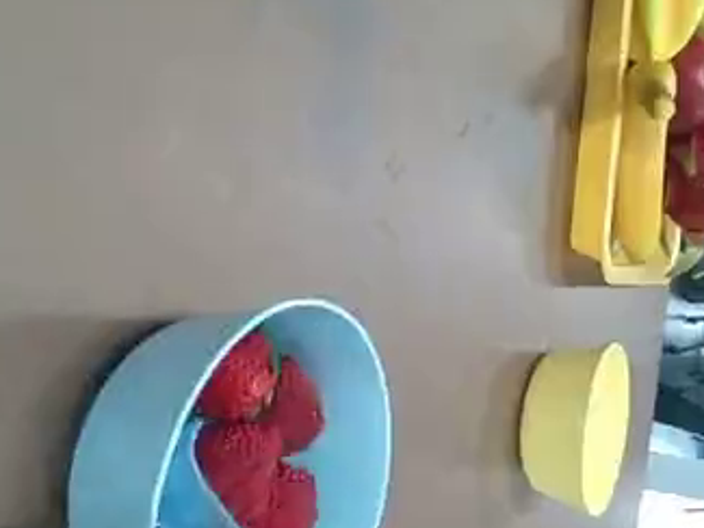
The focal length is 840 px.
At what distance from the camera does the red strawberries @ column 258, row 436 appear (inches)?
Approximately 10.0 inches.
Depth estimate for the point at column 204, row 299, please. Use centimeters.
I'd say 28.0 centimeters.
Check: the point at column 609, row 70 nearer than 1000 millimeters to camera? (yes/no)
yes
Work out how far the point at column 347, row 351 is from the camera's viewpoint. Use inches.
Approximately 11.0 inches.
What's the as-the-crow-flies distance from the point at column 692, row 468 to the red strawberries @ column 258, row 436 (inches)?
Roughly 96.0 inches in a straight line.
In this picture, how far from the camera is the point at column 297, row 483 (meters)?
It's roughly 0.274 meters from the lens.
